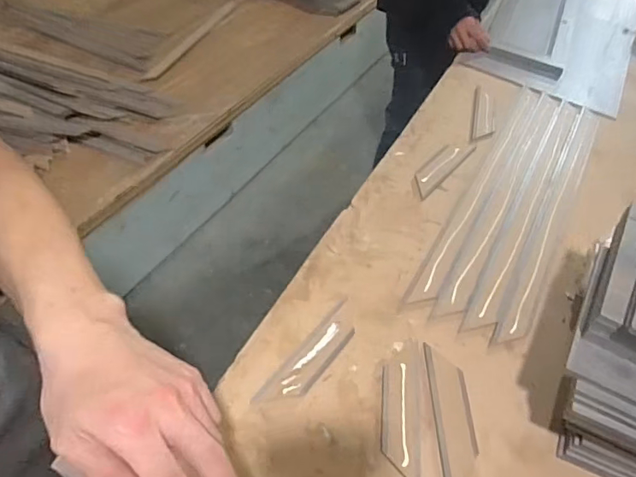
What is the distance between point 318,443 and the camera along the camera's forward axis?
565 millimetres

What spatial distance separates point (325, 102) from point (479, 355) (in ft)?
5.738

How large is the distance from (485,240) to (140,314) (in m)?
1.266

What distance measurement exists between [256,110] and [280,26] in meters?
0.416

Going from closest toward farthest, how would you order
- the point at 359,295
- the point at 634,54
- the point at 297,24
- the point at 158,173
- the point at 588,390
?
the point at 588,390, the point at 359,295, the point at 634,54, the point at 158,173, the point at 297,24

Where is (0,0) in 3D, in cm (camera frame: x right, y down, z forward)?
(-122.0, -92.9, 223.0)

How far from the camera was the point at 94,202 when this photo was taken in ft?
4.999

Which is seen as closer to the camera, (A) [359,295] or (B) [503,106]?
(A) [359,295]

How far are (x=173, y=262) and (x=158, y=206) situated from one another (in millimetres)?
201

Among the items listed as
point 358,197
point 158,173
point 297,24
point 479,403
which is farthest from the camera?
point 297,24

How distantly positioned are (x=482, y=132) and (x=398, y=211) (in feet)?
0.899

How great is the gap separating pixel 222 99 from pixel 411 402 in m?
1.422

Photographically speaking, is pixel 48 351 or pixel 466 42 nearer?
pixel 48 351

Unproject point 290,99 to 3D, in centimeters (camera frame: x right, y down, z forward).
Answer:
(-9.4, -54.5, 202.9)

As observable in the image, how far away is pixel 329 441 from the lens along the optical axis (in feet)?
1.857

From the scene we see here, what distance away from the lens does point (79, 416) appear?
35.1 cm

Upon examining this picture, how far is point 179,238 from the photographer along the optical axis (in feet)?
5.837

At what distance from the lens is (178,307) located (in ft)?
5.779

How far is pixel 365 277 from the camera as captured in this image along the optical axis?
0.723 m

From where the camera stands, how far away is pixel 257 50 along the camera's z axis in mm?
1933

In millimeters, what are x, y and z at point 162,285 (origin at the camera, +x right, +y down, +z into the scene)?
(-500, 163, 1744)

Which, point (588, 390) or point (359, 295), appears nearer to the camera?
point (588, 390)

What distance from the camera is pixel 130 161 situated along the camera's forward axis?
1.638 m
